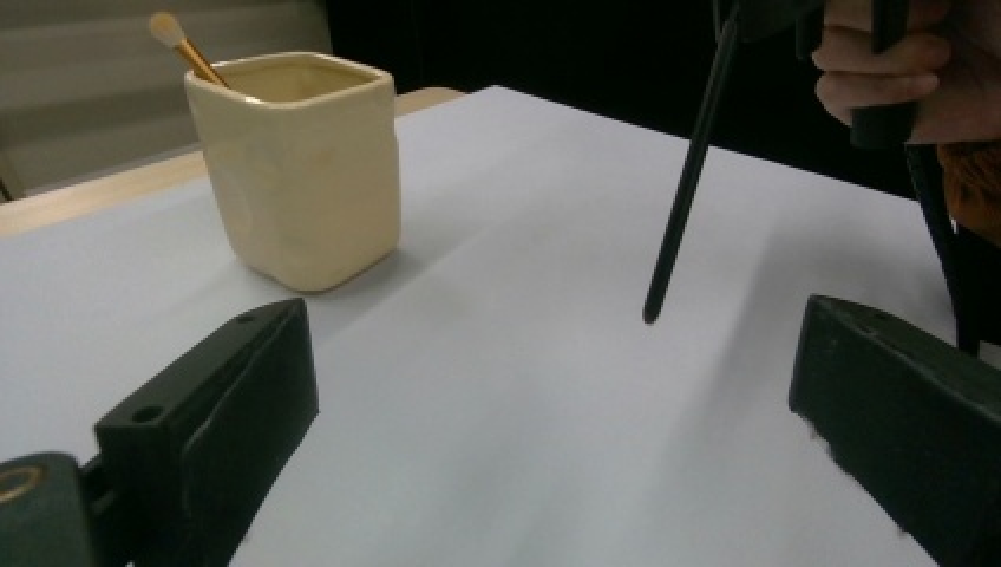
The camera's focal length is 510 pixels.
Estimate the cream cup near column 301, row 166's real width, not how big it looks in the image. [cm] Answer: 9.7 centimeters.
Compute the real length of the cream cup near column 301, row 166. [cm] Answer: 13.8 centimeters.
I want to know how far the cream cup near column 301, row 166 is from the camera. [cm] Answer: 24.1 centimeters.
